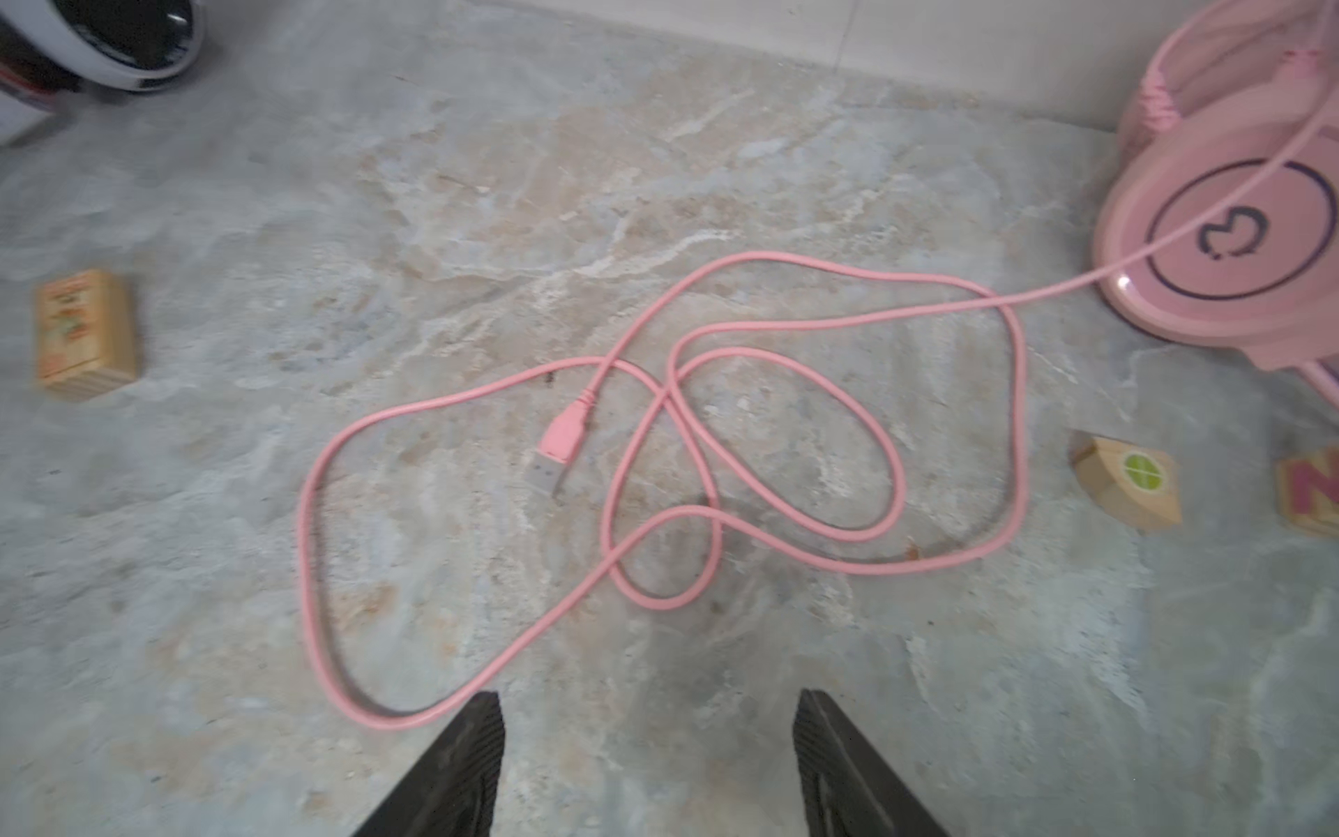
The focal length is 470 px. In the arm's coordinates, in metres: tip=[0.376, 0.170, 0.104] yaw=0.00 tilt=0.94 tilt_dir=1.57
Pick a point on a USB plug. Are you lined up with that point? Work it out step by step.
USB plug: at (558, 448)
Where the gripper would land if lowered straight down: (639, 714)
Gap right in the image: about -0.035 m
Gap up in the image: about 0.097 m
Image right, in the arm's axes = (cos(yaw), sin(yaw)) = (cos(0.00), sin(0.00)) = (1.000, 0.000)
Image up, in the arm's axes = (-sin(yaw), cos(yaw)) = (0.000, 1.000)
Move = gap right * image right + gap up * image up = -0.035 * (1.000, 0.000) + 0.097 * (0.000, 1.000) = (-0.035, 0.097) m
New position = tip + move = (0.376, 0.170) + (-0.035, 0.097) = (0.341, 0.267) m
Distance to move = sqrt((-0.035)^2 + 0.097^2) = 0.103 m
Lined up (within 0.02 m)? 0.103 >= 0.02, so no
